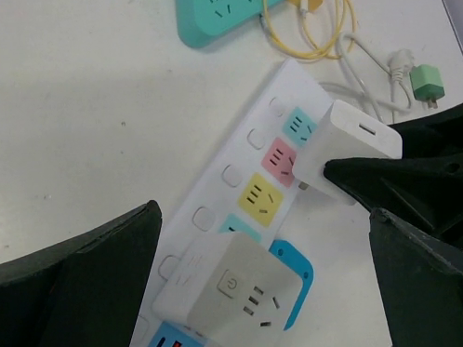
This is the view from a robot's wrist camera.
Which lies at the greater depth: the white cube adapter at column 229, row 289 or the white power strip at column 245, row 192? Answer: white power strip
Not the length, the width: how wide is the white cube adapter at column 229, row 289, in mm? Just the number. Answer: 78
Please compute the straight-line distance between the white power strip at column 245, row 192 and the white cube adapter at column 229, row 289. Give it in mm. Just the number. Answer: 104
